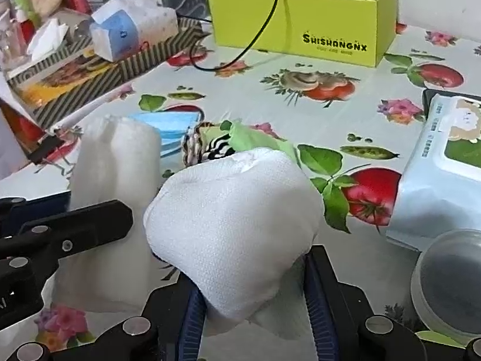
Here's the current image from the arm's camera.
What gripper opening do I need for the white cloth at (232, 221)? No need to be exact. Reply in plain English.

For the white cloth at (232, 221), the width is 5 centimetres.

Who's closer to the camera, the white cloth at (232, 221) or the yellow-green box? Reply in plain English.

In the comparison between the white cloth at (232, 221) and the yellow-green box, the closer to the camera is the white cloth.

I want to know how far the translucent round container is from the camera. No need to be exact. Reply in plain English.

Measured from the camera, the translucent round container is 16 centimetres away.

what is distance between the translucent round container at (470, 284) and the yellow-green box at (353, 31)
No need to be exact. Reply in plain English.

The 3D distance between the translucent round container at (470, 284) and the yellow-green box at (353, 31) comes to 37 centimetres.

